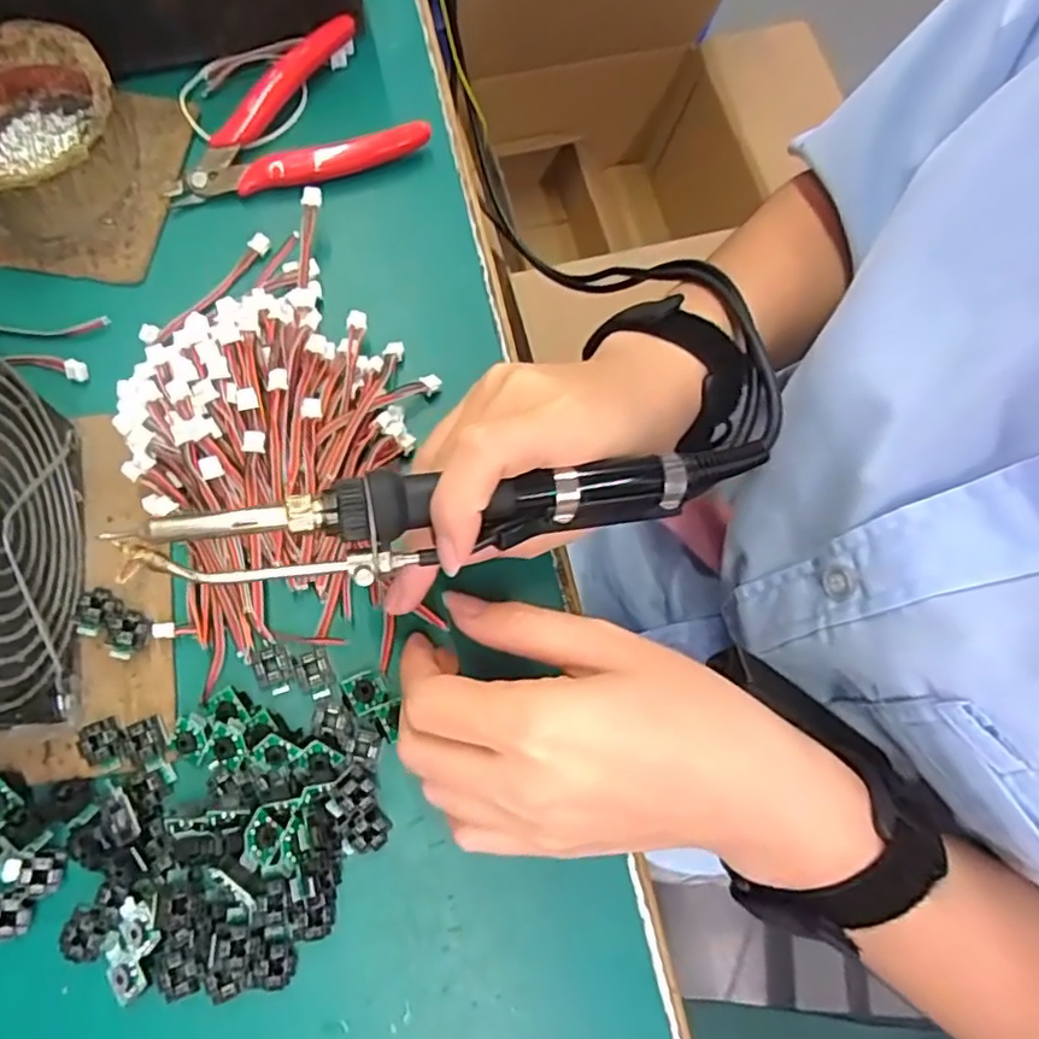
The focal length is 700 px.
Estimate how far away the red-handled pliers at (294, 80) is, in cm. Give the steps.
Edges: (169, 197), (431, 128)
True size parallel to the image plane ~ 12.9 cm
Size in the image = sqrt((431 - 169)**2 + (197 - 128)**2) = 271 px
Distance = focal length * true size / size in the image = 700 * 12.9 / 271 = 33.3 cm
